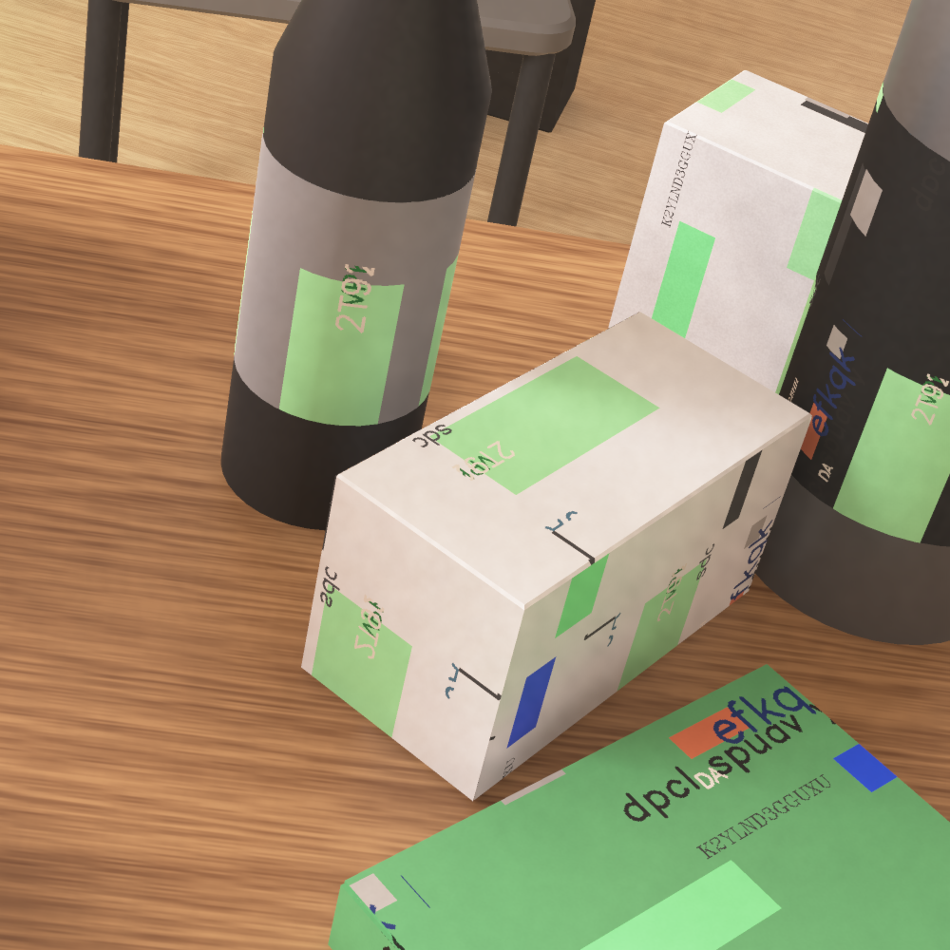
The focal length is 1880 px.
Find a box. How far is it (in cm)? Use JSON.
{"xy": [546, 545], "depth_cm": 47.2}
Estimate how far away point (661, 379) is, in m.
0.542
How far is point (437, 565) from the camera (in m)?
0.467
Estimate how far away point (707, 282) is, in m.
0.657
